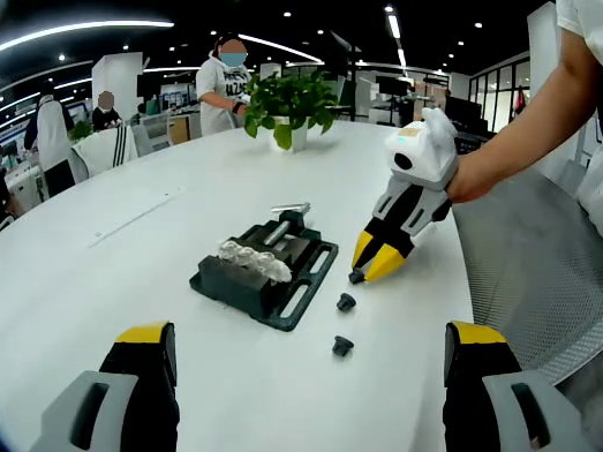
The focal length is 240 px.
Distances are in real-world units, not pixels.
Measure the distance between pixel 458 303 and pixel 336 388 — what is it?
0.178m

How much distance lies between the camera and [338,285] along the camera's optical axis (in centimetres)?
28.0

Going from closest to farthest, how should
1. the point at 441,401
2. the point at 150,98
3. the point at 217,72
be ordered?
the point at 441,401 < the point at 217,72 < the point at 150,98

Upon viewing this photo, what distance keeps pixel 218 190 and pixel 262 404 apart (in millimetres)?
469

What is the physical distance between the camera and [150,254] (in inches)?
12.79

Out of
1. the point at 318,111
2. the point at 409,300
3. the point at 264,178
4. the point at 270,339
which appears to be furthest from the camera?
the point at 318,111

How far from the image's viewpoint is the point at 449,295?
0.825 feet

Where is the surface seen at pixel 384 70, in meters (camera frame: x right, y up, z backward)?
(2.124, 3.984, -5.088)

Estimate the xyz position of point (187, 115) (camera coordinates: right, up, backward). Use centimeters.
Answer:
(-231.5, 220.8, -417.6)

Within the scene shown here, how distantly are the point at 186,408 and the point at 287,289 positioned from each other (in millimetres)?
163

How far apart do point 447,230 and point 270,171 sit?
0.472 metres

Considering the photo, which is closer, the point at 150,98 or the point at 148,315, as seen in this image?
the point at 148,315

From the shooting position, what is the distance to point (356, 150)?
89.5cm

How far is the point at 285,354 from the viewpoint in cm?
20.0

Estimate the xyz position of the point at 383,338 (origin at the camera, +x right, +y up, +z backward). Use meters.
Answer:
(0.080, -0.111, -0.211)

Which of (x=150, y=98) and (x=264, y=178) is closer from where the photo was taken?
(x=264, y=178)

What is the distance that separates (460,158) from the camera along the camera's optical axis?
0.253 m

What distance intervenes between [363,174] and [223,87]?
129.9cm

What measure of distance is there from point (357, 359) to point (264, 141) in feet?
3.277

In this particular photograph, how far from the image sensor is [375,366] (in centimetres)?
18.6

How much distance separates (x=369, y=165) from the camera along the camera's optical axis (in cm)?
72.1

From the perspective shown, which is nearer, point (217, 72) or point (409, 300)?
point (409, 300)

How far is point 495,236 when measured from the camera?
0.944 feet
